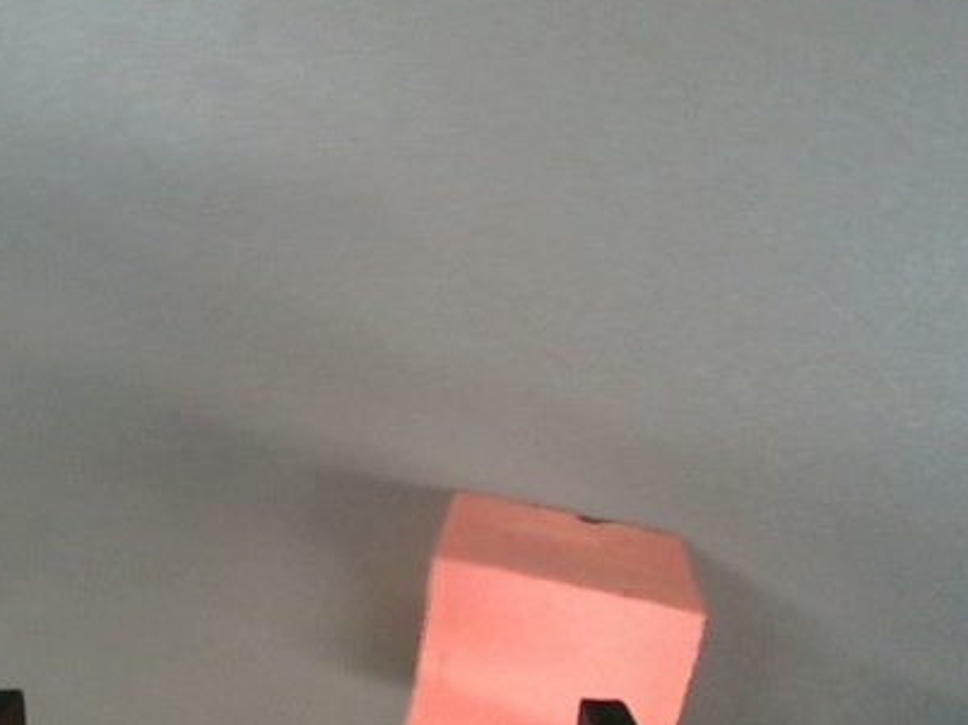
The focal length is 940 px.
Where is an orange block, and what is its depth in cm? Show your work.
Location: (559, 610)
Endpoints: (423, 641), (685, 694)
Apparent size = sqrt((685 - 423)**2 + (694 - 641)**2) = 267 px
Physical size ~ 5.9 cm
Depth = focal length * physical size / apparent size = 940 * 5.9 / 267 = 20.8 cm
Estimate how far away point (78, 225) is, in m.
0.282
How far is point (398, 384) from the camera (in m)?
0.266
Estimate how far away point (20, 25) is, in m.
0.276
